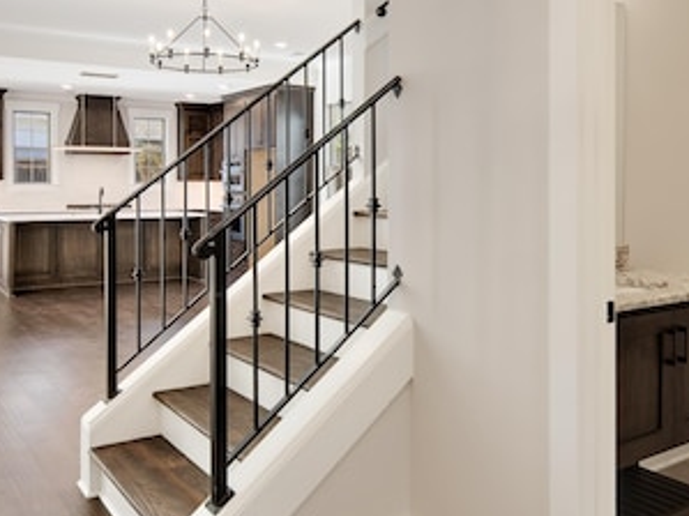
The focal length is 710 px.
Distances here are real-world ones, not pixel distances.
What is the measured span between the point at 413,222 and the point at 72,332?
468 cm

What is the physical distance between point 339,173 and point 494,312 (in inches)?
85.3

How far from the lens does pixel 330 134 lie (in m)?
2.23

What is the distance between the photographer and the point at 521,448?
78.1 inches

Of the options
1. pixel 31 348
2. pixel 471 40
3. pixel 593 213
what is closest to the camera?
pixel 593 213

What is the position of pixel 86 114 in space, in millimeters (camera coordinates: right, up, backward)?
(-3848, 2188, -10794)

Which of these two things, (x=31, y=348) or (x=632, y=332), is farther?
(x=31, y=348)

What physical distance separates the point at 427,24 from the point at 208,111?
9.98 m

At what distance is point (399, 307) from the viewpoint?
241cm

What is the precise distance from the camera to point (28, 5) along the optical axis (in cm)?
673

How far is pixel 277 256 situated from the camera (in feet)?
11.5

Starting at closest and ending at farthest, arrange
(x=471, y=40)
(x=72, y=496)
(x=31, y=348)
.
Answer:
(x=471, y=40), (x=72, y=496), (x=31, y=348)

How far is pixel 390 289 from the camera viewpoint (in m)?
2.44

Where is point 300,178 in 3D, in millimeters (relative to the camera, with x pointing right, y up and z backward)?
(-527, 1011, -8856)

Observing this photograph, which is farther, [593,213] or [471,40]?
[471,40]

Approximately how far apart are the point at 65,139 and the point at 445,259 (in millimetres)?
9994

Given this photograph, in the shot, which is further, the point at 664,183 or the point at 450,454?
the point at 664,183

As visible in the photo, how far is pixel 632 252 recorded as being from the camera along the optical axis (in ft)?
9.92

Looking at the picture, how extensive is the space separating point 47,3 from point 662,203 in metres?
5.88

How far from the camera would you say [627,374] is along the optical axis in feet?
7.20

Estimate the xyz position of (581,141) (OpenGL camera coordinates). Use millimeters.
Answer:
(603, 296, -1735)

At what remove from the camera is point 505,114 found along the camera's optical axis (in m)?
1.97

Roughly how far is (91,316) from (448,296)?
5.51 metres
